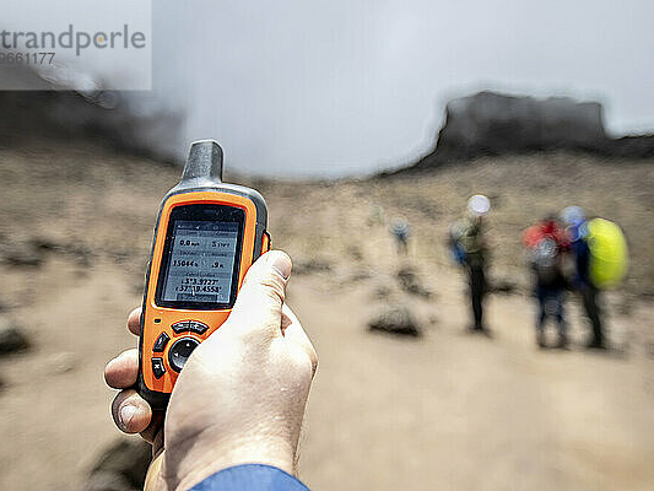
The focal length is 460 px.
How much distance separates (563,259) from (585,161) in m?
45.6

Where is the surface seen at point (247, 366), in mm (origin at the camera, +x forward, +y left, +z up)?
(1478, 253, -383)

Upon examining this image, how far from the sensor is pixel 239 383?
145cm

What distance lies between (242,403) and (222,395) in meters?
0.07

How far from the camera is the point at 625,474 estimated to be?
135 inches

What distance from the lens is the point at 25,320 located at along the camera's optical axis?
498 centimetres

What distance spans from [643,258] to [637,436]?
21.1m

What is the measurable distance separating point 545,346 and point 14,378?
6.58 meters

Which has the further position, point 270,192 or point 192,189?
point 270,192

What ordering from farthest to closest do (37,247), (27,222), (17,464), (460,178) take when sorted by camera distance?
1. (460,178)
2. (27,222)
3. (37,247)
4. (17,464)

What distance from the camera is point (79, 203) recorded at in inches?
936

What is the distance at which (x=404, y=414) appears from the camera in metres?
4.15

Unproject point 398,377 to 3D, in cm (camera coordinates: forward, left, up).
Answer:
(494, -76, -141)

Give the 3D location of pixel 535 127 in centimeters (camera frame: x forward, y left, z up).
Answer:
(5740, -2598, 1474)

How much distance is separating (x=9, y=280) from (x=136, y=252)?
5.76 meters

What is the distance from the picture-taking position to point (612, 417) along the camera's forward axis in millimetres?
4433

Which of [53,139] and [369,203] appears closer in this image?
[369,203]

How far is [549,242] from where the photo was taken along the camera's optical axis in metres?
6.67

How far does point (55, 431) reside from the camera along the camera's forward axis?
3321 mm

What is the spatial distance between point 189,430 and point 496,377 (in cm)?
458

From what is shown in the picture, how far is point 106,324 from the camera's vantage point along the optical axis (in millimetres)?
5251

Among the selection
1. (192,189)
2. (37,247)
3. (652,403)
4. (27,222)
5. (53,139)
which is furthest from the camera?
(53,139)

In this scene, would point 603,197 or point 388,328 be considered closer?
point 388,328
